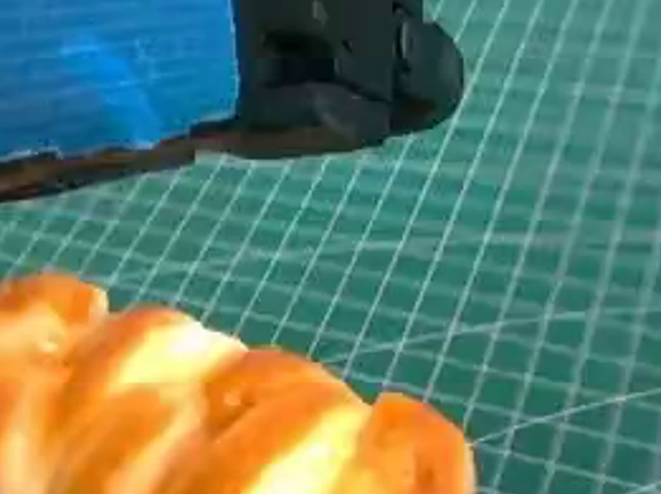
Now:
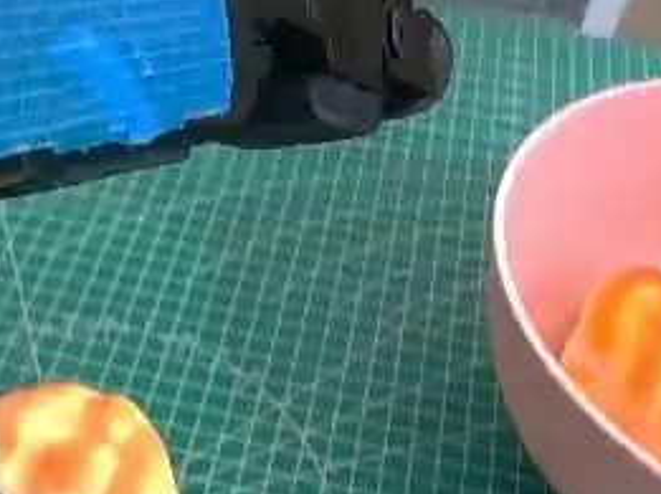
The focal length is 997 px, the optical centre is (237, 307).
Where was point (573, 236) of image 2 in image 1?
out of view
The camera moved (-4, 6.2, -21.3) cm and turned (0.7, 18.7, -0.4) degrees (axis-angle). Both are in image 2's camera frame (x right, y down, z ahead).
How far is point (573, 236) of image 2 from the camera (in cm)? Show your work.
Match in image 1: out of view, so can't triangulate
Estimated depth ≈ 35.2 cm
